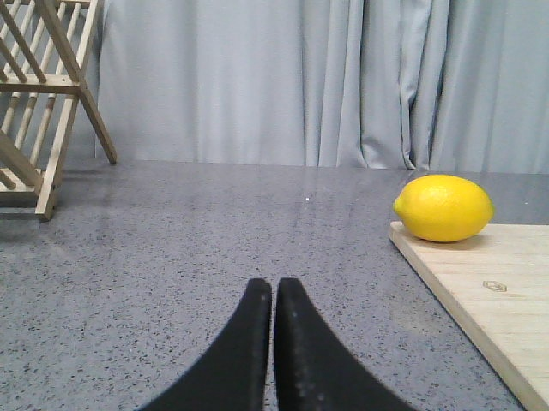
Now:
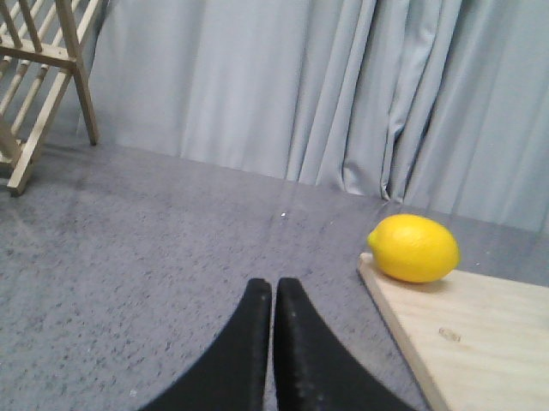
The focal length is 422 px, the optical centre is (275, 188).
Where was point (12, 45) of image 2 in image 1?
[18, 81]
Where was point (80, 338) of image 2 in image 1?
[121, 340]
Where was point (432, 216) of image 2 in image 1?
[461, 175]
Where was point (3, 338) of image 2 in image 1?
[47, 351]
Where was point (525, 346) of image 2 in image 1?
out of view
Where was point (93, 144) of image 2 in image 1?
[112, 163]
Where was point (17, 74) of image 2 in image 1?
[27, 108]
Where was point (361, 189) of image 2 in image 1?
[384, 163]
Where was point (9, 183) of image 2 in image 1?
[36, 210]
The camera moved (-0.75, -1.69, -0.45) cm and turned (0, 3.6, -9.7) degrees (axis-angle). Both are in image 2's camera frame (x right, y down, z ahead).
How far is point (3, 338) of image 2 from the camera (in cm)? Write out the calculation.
Same point in image 1: (47, 351)
Lens distortion: small
Without the rotation = (47, 351) rotated by (0, -3.6, 9.7) degrees = (-14, 313)
Shift in y = 313 - 338 = -25 px
Pixels from centre = 313 - 188 = 125 px
Depth = (focal length * move down - pixels from centre * move ahead) / shift = (422 * (-1.69) - 125 * (-0.45)) / (-25) = (-713.18 - (-56.25)) / (-25) = -656.93 / (-25) = 26.3 cm
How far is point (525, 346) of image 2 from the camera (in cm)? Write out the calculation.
Same point in image 1: out of view, so can't triangulate
Estimated depth ~ 35.7 cm
